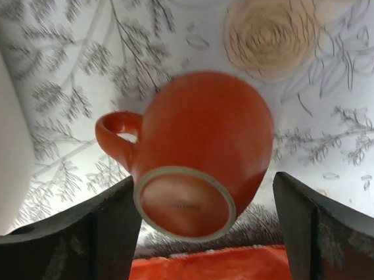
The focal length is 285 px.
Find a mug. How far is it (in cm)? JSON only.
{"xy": [205, 133], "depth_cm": 10.5}
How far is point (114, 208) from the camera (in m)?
0.10
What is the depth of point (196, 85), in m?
0.12
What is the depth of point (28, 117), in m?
0.16
